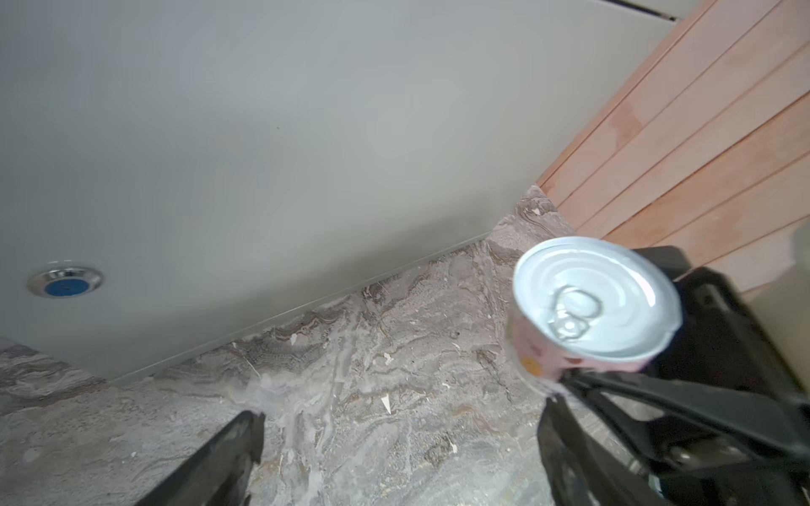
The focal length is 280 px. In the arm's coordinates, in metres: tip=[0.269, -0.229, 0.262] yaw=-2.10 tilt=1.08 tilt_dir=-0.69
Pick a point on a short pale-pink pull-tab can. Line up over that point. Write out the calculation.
Short pale-pink pull-tab can: at (595, 311)
Where the gripper would land: (323, 452)
Offset right in the image ≈ 0.106 m
Offset up in the image ≈ 0.049 m
Image right, in the arm's axes = (cos(yaw), sin(yaw)) = (cos(-2.10), sin(-2.10)) = (-0.505, -0.863)
Image up, in the arm's axes = (-sin(yaw), cos(yaw)) = (0.863, -0.505)
Move = offset right * image right + offset up * image up = 0.106 * (-0.505, -0.863) + 0.049 * (0.863, -0.505) = (-0.011, -0.116) m
New position = tip + move = (0.269, -0.229) + (-0.011, -0.116) = (0.258, -0.345) m
Length of the move = sqrt((-0.011)^2 + (-0.116)^2) = 0.117 m
Lined up before the move (within 0.02 m)? 0.117 >= 0.02, so no
